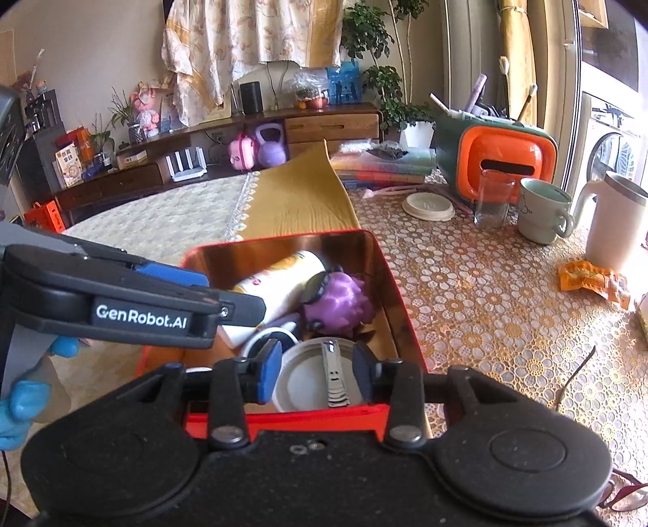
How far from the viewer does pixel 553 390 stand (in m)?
0.19

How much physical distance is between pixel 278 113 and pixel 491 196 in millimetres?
1524

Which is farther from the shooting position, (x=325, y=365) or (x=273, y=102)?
(x=273, y=102)

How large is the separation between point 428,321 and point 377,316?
0.05 m

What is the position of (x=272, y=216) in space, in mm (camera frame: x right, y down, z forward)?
(-71, -94, 459)

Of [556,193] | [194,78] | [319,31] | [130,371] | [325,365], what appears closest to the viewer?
[325,365]

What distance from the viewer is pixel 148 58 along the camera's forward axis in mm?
1410

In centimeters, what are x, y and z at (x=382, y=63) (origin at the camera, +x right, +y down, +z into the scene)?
(36.0, -120.7, 136.8)

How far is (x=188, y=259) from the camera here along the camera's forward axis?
273mm

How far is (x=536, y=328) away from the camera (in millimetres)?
241

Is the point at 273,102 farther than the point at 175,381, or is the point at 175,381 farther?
the point at 273,102

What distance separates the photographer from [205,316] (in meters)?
0.12

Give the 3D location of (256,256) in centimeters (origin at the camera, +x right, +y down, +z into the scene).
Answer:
(-6.1, -2.1, 29.5)

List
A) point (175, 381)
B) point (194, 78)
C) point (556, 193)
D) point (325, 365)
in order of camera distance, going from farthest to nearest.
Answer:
point (194, 78)
point (556, 193)
point (325, 365)
point (175, 381)

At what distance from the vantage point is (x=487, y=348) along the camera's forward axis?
23.5cm

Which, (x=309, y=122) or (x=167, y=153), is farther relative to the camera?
(x=167, y=153)

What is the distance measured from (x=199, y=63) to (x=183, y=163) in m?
0.69

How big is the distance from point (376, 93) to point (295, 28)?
622 millimetres

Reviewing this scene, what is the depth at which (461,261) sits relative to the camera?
33.8 cm

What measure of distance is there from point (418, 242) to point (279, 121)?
4.769ft

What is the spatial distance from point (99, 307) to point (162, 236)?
42.7 cm

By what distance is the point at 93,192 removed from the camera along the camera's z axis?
1.72 metres

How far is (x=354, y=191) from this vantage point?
513 millimetres
